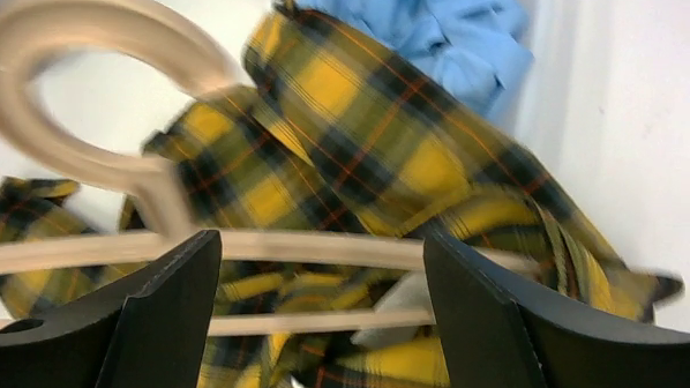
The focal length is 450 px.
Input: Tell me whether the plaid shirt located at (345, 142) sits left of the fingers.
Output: No.
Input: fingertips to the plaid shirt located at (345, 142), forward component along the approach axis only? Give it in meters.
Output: 0.221
